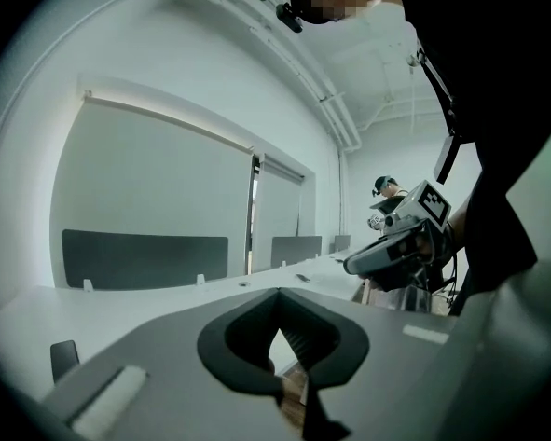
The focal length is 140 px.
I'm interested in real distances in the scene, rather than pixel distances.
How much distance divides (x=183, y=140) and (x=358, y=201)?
260.3 centimetres

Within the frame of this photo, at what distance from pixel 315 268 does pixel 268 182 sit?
0.916 metres

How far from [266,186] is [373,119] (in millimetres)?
2531

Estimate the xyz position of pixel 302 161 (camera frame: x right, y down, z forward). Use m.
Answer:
(0.307, -0.680, 1.538)

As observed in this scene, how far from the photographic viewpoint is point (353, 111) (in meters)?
1.986

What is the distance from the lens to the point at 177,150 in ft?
2.385

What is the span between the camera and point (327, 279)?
83.4 centimetres

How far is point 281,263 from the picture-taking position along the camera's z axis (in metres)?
1.059

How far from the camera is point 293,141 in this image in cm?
143.7

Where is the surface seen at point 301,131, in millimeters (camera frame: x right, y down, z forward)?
(319, -1120, 1591)

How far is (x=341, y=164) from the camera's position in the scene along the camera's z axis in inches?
94.67

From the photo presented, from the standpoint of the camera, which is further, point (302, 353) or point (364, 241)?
point (364, 241)

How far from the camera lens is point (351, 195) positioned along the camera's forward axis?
2.379m

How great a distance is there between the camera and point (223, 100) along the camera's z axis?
821 mm

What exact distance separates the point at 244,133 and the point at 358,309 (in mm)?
1195

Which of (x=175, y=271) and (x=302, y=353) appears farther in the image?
(x=175, y=271)

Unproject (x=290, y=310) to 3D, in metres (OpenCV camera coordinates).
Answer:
(0.010, 0.062, 0.086)

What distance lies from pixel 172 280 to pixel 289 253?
0.838 metres

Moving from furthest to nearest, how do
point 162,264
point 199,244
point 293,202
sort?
point 293,202, point 199,244, point 162,264

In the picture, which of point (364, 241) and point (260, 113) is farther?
point (364, 241)

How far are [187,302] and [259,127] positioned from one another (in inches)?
51.56

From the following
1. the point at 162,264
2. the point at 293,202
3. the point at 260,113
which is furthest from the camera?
the point at 293,202

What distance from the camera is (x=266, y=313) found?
8.6cm
